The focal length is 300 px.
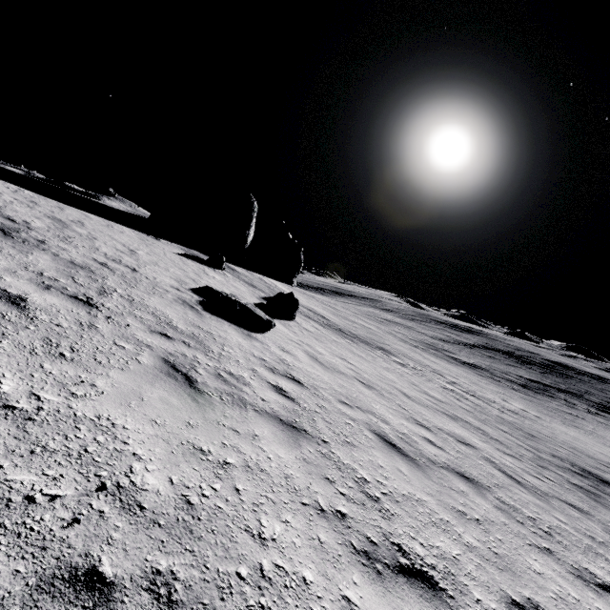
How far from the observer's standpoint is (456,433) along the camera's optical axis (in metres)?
9.43

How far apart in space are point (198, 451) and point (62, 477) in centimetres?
116

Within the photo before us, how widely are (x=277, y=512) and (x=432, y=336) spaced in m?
45.7

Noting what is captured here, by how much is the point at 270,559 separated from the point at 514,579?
3.43 m

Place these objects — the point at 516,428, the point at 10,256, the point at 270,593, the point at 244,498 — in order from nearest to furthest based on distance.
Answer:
the point at 270,593
the point at 244,498
the point at 10,256
the point at 516,428

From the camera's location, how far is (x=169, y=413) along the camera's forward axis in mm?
3428

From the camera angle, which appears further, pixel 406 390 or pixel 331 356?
pixel 406 390

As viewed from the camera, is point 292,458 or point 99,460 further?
point 292,458

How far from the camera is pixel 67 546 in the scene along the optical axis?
1.78 m

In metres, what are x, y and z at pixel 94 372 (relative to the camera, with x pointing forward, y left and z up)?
(3.47, 2.39, -0.76)

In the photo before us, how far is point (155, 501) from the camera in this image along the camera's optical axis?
232 centimetres

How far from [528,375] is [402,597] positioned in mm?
43446

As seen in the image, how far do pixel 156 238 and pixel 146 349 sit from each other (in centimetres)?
1646

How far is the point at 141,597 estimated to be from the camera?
1.72 m

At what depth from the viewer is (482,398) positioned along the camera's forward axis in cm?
1934

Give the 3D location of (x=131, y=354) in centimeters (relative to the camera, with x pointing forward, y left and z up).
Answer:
(425, 242, -68)

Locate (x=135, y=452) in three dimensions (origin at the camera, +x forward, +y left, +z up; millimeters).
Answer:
(2678, 1485, -1293)

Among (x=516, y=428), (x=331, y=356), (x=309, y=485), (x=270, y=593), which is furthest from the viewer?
(x=516, y=428)

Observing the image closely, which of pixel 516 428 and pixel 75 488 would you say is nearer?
pixel 75 488

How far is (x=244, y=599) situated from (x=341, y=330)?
2098 cm

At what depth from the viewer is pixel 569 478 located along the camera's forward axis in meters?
10.3

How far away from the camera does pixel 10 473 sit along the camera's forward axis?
202 centimetres

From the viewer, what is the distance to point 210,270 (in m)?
17.2
